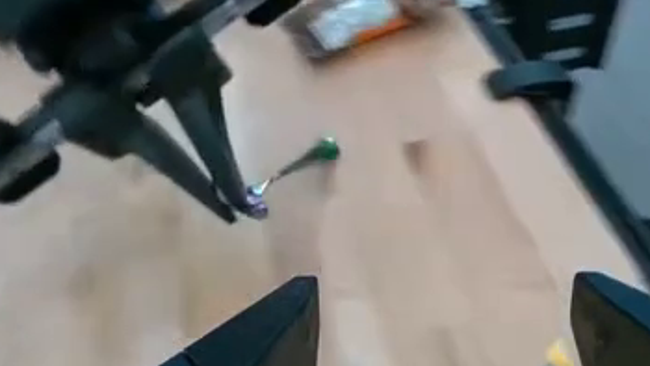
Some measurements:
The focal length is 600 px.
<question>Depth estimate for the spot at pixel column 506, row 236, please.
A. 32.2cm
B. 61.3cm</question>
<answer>A.</answer>
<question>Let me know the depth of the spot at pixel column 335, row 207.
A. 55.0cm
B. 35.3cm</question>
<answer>B.</answer>
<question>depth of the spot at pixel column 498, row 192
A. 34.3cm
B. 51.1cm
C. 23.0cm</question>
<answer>A.</answer>
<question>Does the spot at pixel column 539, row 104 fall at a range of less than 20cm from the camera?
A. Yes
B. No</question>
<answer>B.</answer>
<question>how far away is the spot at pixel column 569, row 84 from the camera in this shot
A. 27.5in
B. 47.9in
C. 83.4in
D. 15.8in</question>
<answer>D.</answer>
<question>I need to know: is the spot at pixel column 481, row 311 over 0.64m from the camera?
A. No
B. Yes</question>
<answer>A.</answer>
